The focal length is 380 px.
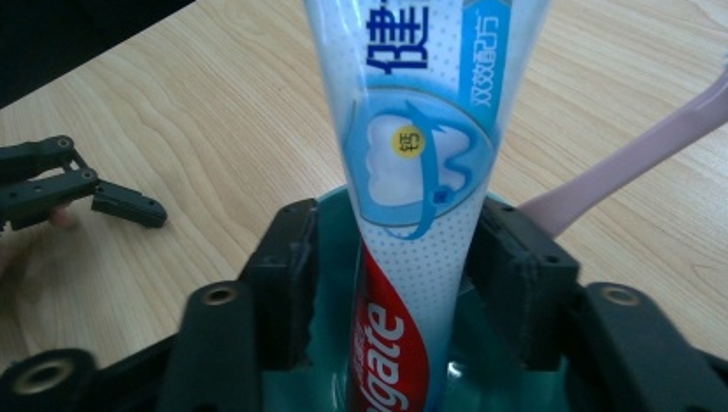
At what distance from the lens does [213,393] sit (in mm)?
47

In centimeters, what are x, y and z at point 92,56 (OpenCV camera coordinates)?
(-72.6, -39.9, 100.7)

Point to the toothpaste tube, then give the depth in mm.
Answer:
(416, 198), 64 mm

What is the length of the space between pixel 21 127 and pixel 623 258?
452 mm

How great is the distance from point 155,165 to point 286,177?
10.4cm

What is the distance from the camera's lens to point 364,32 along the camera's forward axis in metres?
0.054

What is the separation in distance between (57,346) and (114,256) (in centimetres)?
5.6

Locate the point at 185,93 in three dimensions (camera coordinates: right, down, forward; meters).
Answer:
(-0.146, -0.092, 0.309)

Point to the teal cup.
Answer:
[330,319]

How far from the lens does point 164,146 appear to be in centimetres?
28.2

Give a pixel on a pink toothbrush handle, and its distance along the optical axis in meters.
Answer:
(639, 155), 0.069 meters

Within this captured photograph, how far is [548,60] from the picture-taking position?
26.7cm

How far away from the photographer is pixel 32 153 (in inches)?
7.78

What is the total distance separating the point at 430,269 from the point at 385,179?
0.021 metres

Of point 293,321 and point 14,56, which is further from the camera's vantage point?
point 14,56

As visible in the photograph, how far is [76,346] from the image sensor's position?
0.699 ft

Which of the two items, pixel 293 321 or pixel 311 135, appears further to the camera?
pixel 311 135

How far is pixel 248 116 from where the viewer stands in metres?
0.284

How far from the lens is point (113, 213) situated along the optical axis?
0.751 ft

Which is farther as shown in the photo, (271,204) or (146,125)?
(146,125)
